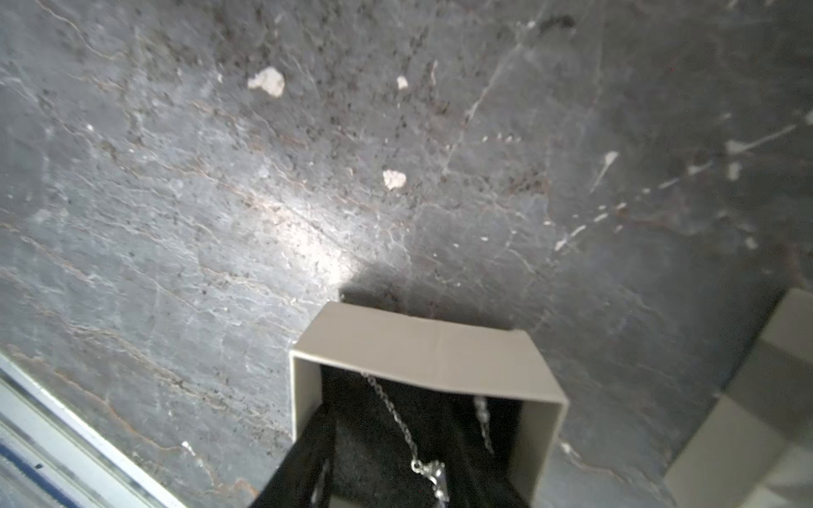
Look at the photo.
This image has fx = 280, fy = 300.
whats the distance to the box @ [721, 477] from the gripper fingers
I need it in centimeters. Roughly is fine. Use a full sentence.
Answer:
The box @ [721, 477] sits 11 cm from the gripper's fingertips.
